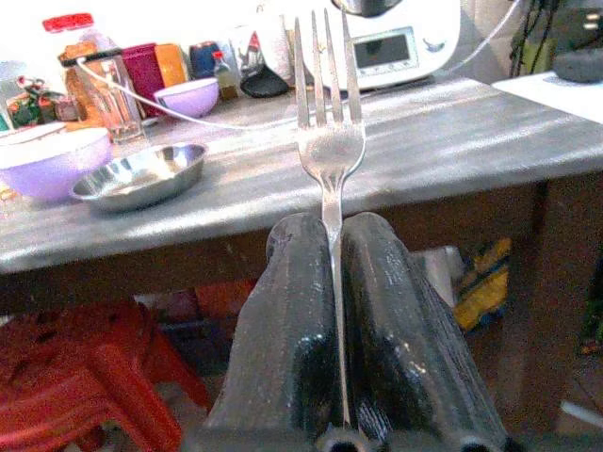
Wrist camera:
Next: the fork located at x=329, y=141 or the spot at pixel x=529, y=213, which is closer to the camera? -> The fork located at x=329, y=141.
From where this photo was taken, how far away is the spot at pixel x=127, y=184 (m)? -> About 0.463 meters.
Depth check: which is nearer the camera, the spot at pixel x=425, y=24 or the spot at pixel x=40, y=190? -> The spot at pixel x=40, y=190.
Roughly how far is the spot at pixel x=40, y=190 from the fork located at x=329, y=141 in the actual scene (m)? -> About 0.455 meters.
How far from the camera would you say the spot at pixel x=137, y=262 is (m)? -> About 0.368 meters.
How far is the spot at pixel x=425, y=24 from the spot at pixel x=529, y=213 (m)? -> About 0.435 meters.
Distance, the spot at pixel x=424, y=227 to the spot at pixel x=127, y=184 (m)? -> About 0.347 meters.
